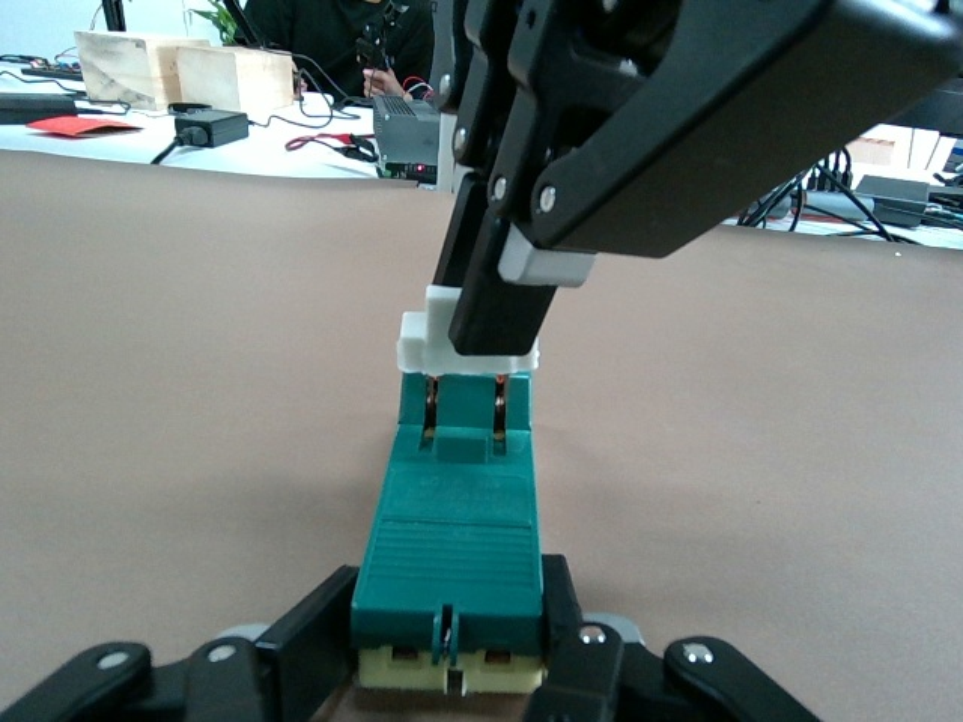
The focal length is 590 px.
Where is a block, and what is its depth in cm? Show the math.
Location: (249, 81)
Edge pixels: (181, 81), (292, 81)
Size in the image = 292 − 181 = 111 px
True size ≈ 17.7 cm
Distance = focal length × true size ÷ size in the image = 590 × 17.7 ÷ 111 = 94.1 cm
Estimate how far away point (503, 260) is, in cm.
13.6
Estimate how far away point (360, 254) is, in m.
0.398
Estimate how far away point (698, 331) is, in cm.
34.0
